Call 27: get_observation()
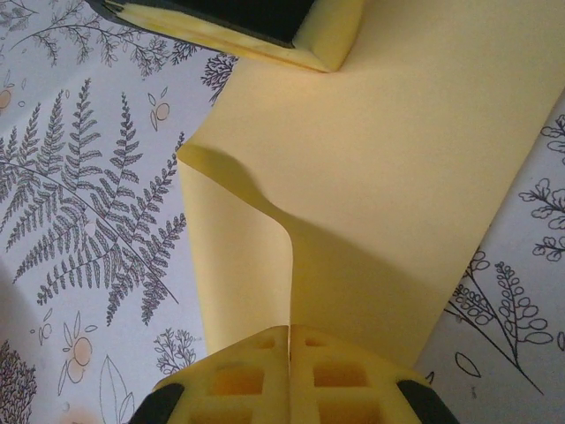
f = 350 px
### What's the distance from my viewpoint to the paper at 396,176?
Around 93 millimetres.

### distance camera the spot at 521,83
Somewhere near 85 millimetres.

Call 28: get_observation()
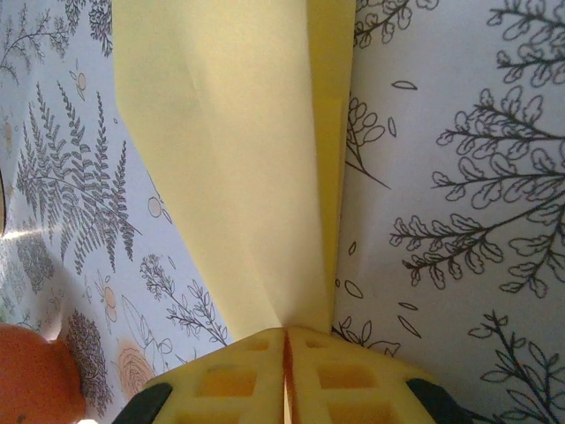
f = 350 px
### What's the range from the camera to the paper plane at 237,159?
Approximately 90 millimetres.

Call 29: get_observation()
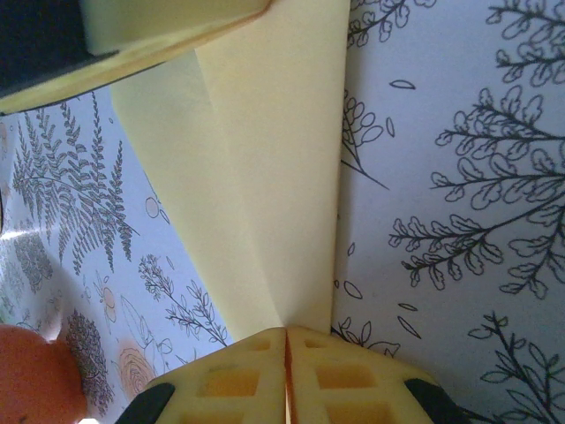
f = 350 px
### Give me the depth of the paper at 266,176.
About 85 millimetres from the camera.

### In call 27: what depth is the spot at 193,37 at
About 92 millimetres.

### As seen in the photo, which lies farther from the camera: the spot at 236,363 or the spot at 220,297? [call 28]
The spot at 220,297 is more distant.

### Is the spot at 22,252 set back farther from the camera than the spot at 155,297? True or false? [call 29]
true

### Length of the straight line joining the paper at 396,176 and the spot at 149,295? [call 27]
Straight line: 95 millimetres.

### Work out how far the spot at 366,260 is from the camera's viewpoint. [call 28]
Maybe 77 millimetres.

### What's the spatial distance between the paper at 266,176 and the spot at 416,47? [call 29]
I'd say 43 millimetres.

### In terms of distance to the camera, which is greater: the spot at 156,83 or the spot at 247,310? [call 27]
My answer is the spot at 156,83.

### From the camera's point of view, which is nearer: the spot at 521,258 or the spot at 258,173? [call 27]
The spot at 521,258, it seems.

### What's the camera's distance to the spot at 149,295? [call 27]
About 125 millimetres.

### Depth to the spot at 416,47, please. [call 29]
63 millimetres from the camera.

